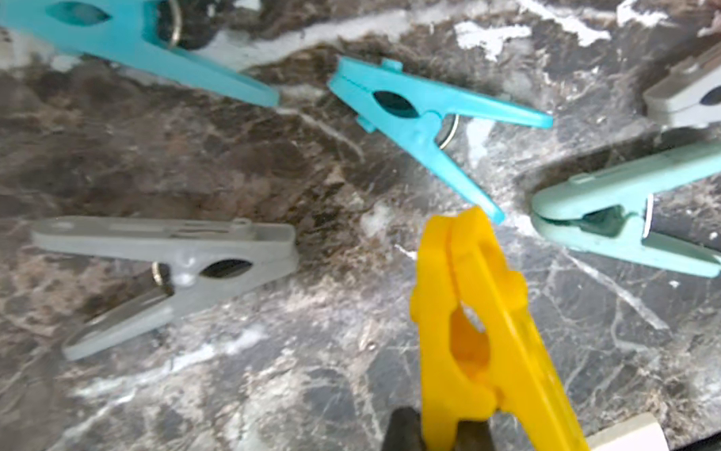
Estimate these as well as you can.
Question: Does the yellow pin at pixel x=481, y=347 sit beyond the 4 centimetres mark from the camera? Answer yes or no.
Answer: Yes

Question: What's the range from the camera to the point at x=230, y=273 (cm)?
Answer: Looks like 13.6 centimetres.

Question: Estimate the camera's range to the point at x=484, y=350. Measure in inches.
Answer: Depth: 3.4 inches.

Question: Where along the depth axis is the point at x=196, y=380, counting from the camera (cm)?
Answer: 15.5 centimetres from the camera.

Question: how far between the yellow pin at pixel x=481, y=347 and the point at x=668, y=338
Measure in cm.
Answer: They're about 11.3 centimetres apart.

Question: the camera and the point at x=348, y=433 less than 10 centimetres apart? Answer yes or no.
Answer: No

